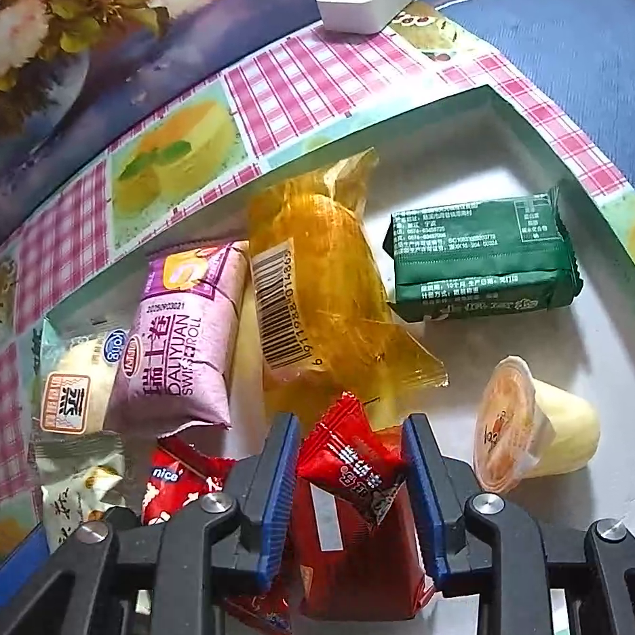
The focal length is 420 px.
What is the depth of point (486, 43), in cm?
22.4
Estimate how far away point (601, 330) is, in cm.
15.2
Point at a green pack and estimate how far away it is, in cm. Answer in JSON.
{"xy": [481, 257], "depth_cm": 15.2}
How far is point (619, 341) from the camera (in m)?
0.147
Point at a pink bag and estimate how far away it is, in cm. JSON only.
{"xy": [176, 358], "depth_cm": 15.5}
